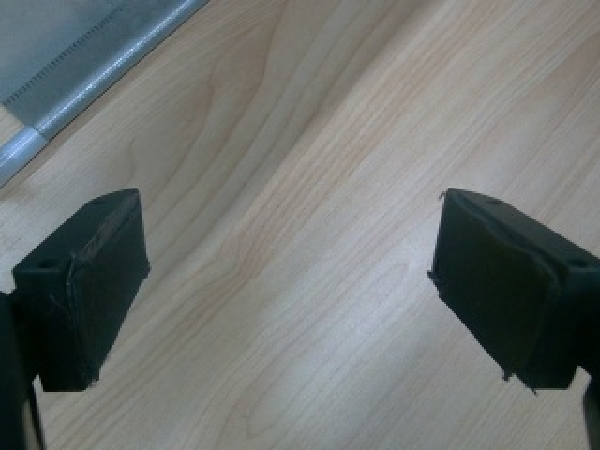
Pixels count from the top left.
In three-dimensional space, how far apart are the spot at 392,269 and the spot at 270,347? Answer in a sentence. Answer: Measured in 3D, the distance from the spot at 392,269 to the spot at 270,347 is 68 mm.
How much distance separates the camera from the spot at 270,347? Answer in a sentence. Answer: The spot at 270,347 sits 178 mm from the camera.
Measure how far the spot at 347,194 and the spot at 366,100 are from each other. Answer in a sentence. Answer: The actual distance between the spot at 347,194 and the spot at 366,100 is close to 50 mm.
From where this photo was taken, how far away is the spot at 104,60? Answer in a sentence. Answer: The camera is separated from the spot at 104,60 by 184 mm.
Could you tell me how far apart the spot at 156,79 and the spot at 104,60 really are? Answer in a sentence. Answer: As the crow flies, the spot at 156,79 to the spot at 104,60 is 26 mm.
Please report the distance between the lens and the spot at 366,100. Answer in a sentence. Answer: By my estimate, the spot at 366,100 is 208 mm from the camera.
What's the camera depth reading for the spot at 392,269? Answer in a sentence. Answer: Along the camera's viewing axis, the spot at 392,269 is 196 mm out.
So how far away from us is the spot at 156,79 in this picture? Answer in a sentence. Answer: The camera's distance to the spot at 156,79 comes out to 189 mm.
